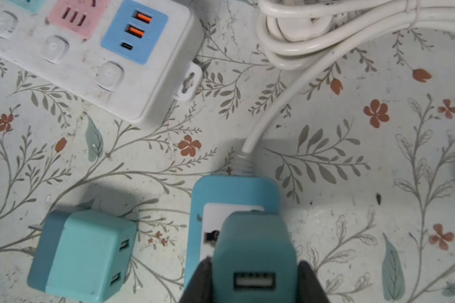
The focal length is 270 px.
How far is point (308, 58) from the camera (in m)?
0.183
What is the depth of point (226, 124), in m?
0.187
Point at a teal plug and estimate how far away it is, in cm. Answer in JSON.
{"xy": [255, 257], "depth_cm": 8.0}
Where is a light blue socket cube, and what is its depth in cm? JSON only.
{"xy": [79, 267], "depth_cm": 15.2}
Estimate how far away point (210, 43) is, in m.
0.199
